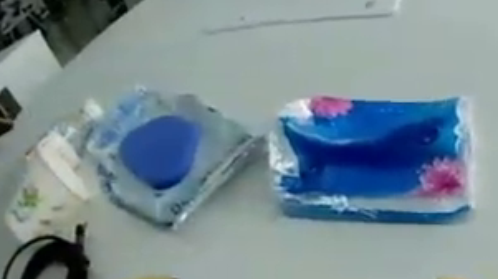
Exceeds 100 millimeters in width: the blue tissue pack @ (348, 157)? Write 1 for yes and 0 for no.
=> 1
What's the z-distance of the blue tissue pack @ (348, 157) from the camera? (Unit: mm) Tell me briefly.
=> Maybe 239 millimeters.
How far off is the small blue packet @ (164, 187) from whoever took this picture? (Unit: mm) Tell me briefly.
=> Roughly 281 millimeters from the viewpoint.
